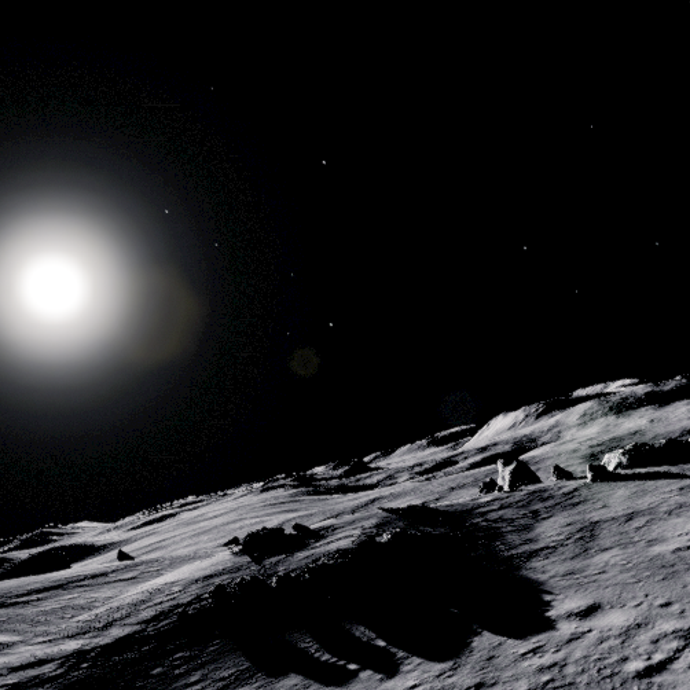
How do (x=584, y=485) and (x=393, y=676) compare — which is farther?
(x=584, y=485)

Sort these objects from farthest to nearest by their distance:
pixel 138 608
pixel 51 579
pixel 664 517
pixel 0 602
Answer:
pixel 51 579
pixel 0 602
pixel 138 608
pixel 664 517

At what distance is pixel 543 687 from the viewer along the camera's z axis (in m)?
9.34

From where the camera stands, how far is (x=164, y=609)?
20.9m

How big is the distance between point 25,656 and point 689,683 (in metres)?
24.2

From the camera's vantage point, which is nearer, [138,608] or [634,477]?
[138,608]

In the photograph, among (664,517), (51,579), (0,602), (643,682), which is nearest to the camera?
(643,682)

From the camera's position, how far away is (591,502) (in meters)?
24.7

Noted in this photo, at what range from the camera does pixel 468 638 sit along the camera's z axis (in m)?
12.7

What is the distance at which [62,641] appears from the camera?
19.9 metres

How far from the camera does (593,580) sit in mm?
14548

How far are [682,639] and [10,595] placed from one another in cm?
3869

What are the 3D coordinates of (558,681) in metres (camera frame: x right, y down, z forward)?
(5.10, 8.06, 9.44)

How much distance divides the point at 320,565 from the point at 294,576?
1.26m

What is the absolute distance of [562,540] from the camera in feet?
63.8

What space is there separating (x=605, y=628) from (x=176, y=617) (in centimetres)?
1775

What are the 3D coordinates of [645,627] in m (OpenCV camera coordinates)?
(8.17, 7.74, 10.76)

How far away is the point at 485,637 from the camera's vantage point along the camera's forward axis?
1250cm

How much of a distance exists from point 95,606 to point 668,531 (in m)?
29.5

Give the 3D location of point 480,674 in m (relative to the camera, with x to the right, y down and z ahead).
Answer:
(3.59, 8.75, 10.60)

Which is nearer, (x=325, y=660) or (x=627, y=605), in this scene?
(x=627, y=605)

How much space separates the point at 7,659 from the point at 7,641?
2800 mm

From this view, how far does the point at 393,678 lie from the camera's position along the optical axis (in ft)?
37.7
